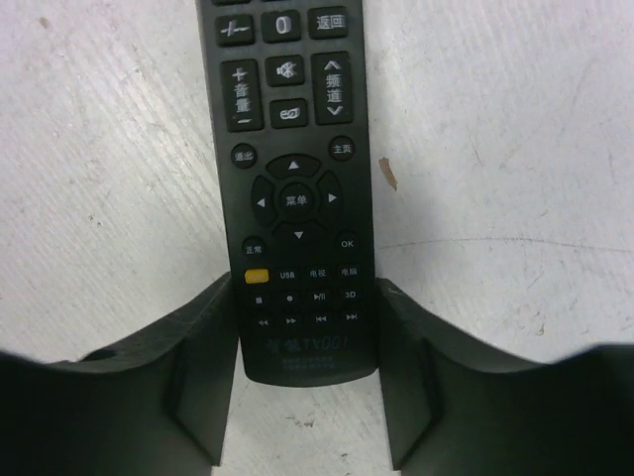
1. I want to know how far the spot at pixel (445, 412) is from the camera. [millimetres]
70
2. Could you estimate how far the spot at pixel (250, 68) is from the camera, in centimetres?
11.1
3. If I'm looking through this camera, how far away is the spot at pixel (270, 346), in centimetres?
13.1
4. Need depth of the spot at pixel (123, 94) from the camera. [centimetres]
13.1
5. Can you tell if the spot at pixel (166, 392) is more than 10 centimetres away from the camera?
No.
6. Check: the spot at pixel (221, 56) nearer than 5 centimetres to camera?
No.
